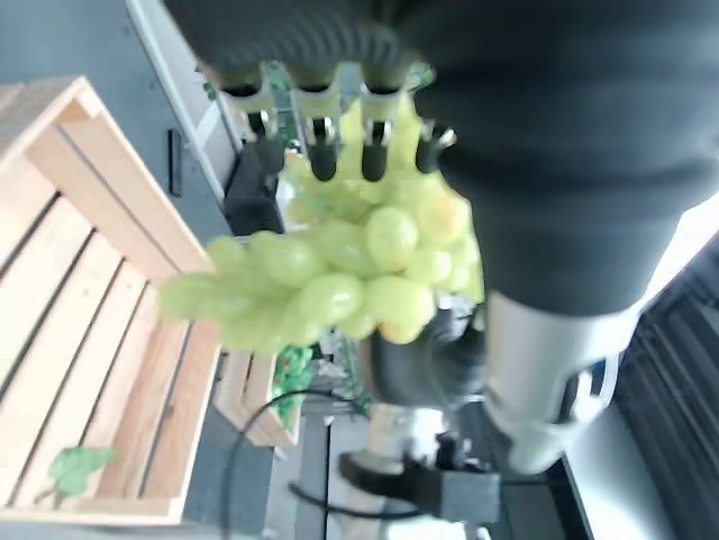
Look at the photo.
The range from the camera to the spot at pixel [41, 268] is 35 cm.
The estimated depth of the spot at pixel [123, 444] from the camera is 42 cm.
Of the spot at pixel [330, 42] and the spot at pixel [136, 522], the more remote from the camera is the spot at pixel [136, 522].
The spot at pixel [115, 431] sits 43 cm from the camera.
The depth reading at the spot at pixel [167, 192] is 61 cm.
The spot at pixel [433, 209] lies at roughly 17 cm from the camera.
